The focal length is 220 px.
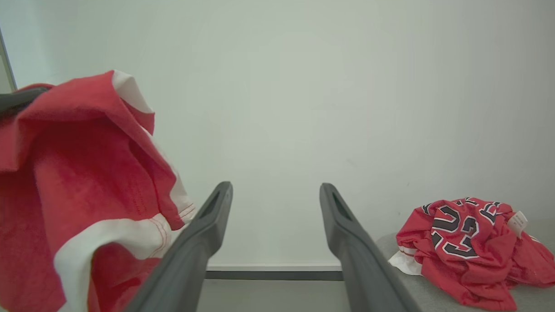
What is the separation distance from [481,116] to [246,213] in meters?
0.756

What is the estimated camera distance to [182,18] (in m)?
0.674

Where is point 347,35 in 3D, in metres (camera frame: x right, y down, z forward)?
(0.186, -0.319, 0.613)

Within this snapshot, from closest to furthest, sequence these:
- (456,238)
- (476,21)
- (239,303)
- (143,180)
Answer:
(143,180)
(456,238)
(476,21)
(239,303)

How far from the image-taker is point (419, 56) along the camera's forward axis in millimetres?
592

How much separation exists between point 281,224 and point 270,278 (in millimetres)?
232

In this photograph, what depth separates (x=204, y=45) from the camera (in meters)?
0.682

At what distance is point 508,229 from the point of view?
0.263 meters

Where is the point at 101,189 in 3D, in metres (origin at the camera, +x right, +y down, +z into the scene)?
(-0.132, 0.025, 0.164)

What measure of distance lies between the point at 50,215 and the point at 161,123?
2.237 feet

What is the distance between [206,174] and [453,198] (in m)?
0.790

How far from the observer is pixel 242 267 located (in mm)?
824

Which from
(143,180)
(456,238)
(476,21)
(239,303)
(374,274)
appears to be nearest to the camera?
(374,274)

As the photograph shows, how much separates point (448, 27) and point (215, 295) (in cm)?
108.7

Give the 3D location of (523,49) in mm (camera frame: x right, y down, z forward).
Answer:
(621, -272, 542)

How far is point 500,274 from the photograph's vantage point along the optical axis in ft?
0.816

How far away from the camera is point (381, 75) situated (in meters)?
0.618

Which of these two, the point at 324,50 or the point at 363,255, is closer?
the point at 363,255

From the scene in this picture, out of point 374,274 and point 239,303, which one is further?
point 239,303

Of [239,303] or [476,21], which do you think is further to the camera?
[239,303]

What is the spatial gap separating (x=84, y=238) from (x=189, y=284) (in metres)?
0.114

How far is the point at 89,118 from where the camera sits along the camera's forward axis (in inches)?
5.71

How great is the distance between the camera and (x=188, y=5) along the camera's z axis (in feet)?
2.177
